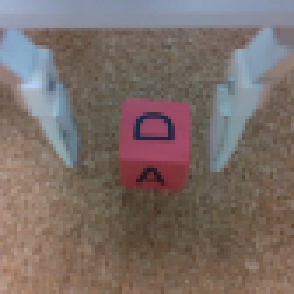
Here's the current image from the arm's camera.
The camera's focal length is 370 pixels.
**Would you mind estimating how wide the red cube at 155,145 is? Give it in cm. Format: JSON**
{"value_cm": 3.4}

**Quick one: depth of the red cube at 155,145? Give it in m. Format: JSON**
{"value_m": 0.176}

